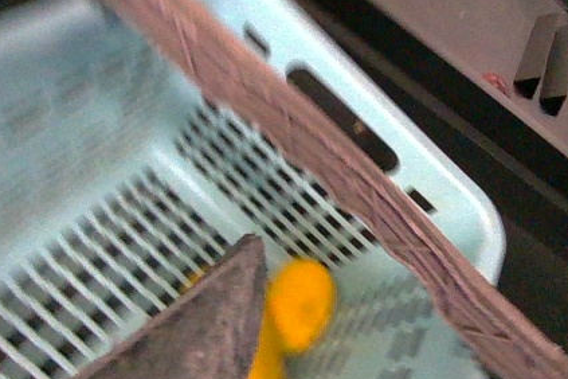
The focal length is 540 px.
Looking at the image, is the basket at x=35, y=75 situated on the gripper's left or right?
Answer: left
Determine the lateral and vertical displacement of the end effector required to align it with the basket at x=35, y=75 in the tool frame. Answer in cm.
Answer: 15.2 to the left and 2.6 down
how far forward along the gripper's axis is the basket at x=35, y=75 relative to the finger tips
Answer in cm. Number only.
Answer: 13.7
